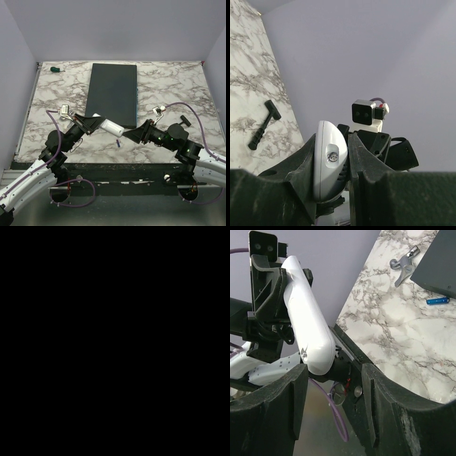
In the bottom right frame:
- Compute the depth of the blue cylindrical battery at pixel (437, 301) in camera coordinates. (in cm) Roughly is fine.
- roughly 35 cm
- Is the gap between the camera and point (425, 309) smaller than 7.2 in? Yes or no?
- no
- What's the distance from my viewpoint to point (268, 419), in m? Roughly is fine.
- roughly 0.07 m
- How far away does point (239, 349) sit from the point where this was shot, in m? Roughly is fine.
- roughly 0.43 m
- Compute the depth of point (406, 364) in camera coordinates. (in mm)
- roughly 377 mm
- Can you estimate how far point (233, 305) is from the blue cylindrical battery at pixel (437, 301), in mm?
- roughly 366 mm
